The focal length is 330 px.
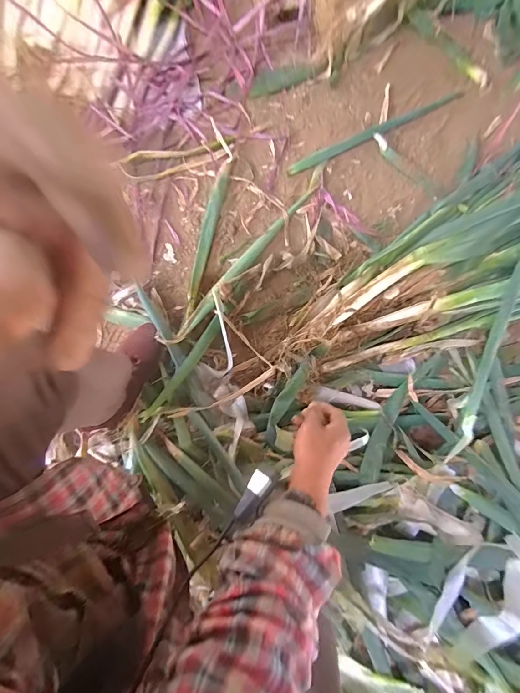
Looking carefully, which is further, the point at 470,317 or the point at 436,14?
the point at 436,14

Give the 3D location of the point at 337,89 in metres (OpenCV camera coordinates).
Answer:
(0.195, -0.645, 0.825)

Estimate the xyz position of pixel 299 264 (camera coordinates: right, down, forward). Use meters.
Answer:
(0.090, -0.187, 0.750)

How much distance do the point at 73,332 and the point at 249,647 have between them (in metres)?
0.27

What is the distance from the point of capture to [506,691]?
0.49 meters

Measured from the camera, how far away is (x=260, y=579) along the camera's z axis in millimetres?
282

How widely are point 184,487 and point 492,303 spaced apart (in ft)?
2.38

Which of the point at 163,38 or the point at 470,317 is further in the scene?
the point at 163,38

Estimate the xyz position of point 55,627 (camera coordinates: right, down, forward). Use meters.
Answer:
(-0.176, 0.242, 0.282)

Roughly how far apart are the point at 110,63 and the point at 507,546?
4.120 feet

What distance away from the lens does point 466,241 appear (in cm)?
67.3

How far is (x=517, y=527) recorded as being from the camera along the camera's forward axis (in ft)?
1.81

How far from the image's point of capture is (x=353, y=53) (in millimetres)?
826

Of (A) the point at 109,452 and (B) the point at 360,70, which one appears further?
(B) the point at 360,70

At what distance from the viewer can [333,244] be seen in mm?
755

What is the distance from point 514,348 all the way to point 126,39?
3.675 ft

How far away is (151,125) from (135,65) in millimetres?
155

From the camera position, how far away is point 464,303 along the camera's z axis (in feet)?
2.26

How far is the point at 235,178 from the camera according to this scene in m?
0.76

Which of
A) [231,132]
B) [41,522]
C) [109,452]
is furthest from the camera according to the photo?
[231,132]

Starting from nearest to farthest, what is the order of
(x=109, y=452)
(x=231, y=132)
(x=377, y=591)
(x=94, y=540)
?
(x=94, y=540)
(x=377, y=591)
(x=109, y=452)
(x=231, y=132)

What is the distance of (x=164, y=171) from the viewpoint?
76.6 centimetres

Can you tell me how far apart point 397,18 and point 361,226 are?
0.53m
